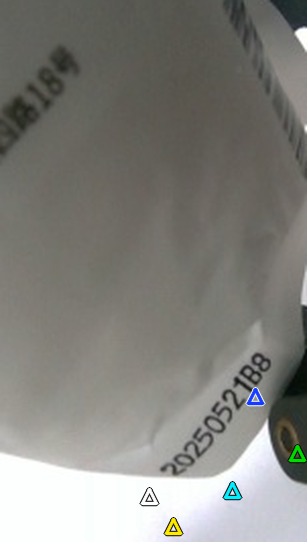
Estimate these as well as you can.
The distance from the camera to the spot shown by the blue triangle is 2.8 inches.
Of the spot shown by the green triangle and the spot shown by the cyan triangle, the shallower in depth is the spot shown by the green triangle.
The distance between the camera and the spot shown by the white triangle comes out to 6.8 inches.
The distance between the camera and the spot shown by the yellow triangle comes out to 6.4 inches.
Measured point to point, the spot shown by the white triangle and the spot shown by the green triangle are 4.8 inches apart.
